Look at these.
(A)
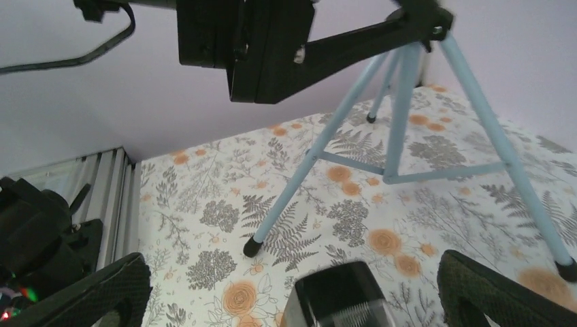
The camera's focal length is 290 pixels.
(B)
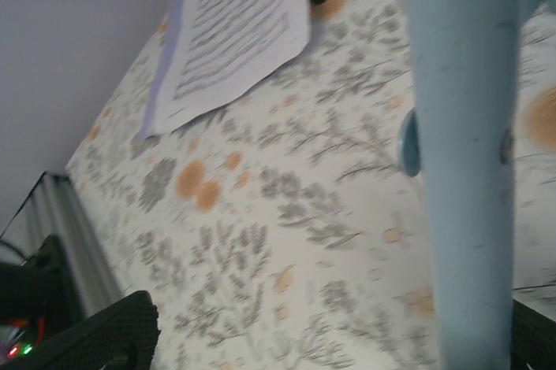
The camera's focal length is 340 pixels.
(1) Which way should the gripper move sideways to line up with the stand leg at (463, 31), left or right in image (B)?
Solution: right
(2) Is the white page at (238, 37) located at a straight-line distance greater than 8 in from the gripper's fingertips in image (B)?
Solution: yes
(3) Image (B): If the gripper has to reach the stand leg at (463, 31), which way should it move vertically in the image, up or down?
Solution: up
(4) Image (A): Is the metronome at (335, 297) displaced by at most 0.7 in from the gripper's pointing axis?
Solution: no
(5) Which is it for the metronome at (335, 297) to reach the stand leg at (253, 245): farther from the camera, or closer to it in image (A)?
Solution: farther
